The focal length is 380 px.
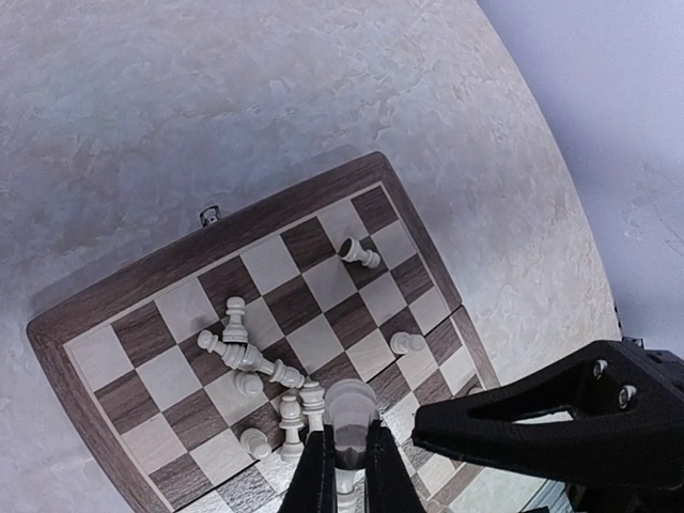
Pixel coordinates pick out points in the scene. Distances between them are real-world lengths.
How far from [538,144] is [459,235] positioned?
230mm

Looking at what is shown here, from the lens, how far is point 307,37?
32.0 centimetres

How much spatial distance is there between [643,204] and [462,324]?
433 millimetres

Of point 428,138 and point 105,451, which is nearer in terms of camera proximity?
point 105,451

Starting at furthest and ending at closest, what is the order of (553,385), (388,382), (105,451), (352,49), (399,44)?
(399,44)
(352,49)
(388,382)
(105,451)
(553,385)

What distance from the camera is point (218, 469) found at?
19.9 centimetres

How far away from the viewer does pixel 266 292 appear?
236 mm

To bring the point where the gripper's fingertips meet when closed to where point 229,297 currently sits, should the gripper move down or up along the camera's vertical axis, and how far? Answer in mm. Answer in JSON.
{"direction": "up", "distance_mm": 26}

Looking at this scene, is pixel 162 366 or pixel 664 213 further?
pixel 664 213

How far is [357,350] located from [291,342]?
4.8 cm

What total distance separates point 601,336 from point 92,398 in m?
0.590

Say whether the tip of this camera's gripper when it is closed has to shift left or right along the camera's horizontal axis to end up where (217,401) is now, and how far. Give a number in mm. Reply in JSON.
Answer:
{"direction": "left", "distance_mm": 77}

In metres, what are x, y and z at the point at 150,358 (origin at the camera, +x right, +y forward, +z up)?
(-0.113, 0.197, -0.060)

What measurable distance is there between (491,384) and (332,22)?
1.251 ft

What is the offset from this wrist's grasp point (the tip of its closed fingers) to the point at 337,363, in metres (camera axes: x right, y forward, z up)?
(-0.005, 0.152, -0.021)

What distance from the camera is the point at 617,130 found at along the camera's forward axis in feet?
1.494

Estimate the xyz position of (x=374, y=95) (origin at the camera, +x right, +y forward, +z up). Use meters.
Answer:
(0.030, 0.339, 0.154)

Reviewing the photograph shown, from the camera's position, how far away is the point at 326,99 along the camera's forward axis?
314 millimetres

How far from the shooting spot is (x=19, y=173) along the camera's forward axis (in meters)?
0.194

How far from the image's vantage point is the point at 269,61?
0.297 m

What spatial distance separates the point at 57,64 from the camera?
21.3cm

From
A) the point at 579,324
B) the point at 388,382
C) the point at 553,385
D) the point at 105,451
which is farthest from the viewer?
the point at 579,324

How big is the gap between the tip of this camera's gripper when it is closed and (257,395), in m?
0.141

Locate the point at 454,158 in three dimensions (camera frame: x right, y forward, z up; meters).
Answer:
(0.115, 0.370, 0.101)

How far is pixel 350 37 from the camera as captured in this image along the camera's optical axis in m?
0.343

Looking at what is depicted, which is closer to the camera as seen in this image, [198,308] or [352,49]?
[198,308]

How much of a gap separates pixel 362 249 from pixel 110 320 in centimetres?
17.6
